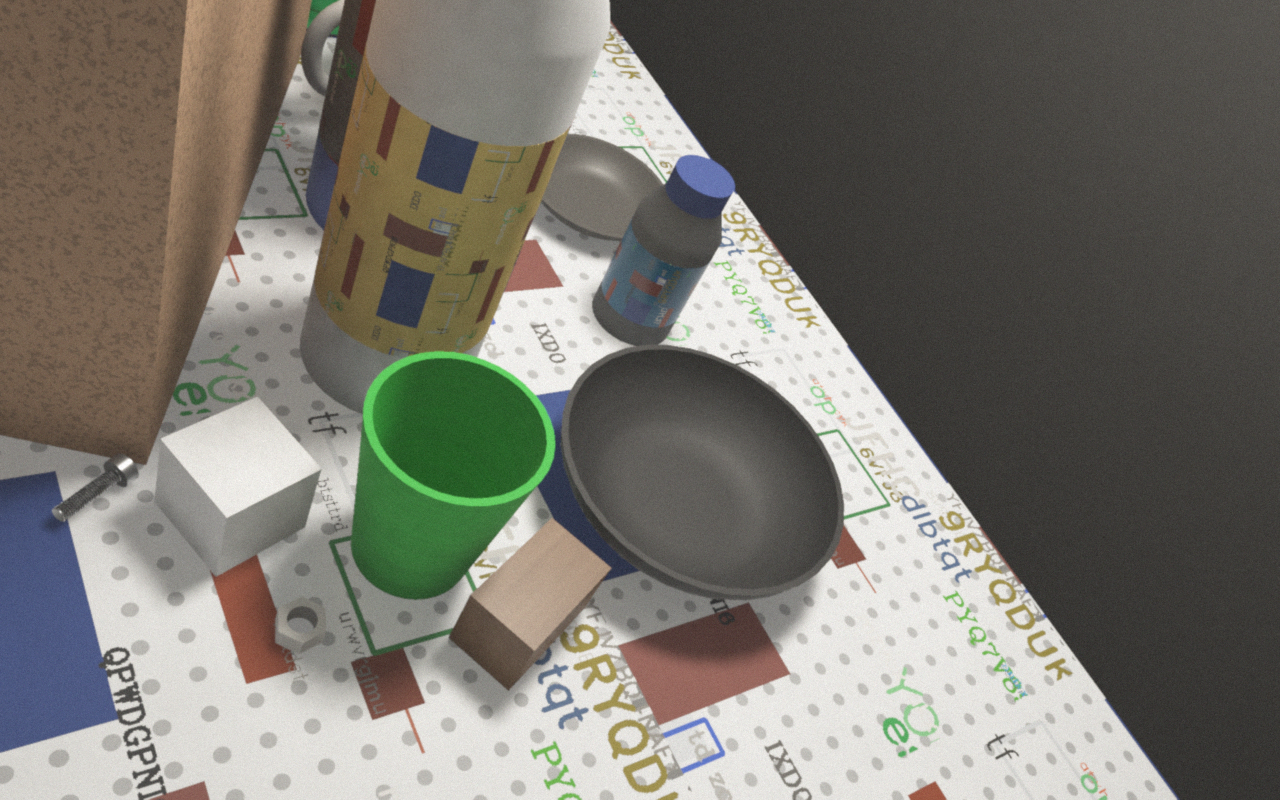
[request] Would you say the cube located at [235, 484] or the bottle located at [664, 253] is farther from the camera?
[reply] the bottle
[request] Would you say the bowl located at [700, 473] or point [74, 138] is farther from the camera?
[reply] the bowl located at [700, 473]
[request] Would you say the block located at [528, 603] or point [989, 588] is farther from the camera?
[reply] point [989, 588]
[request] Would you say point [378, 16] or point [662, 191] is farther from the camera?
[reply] point [662, 191]
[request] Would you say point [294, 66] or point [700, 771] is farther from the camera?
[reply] point [294, 66]
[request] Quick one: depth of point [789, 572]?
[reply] 46.1 cm
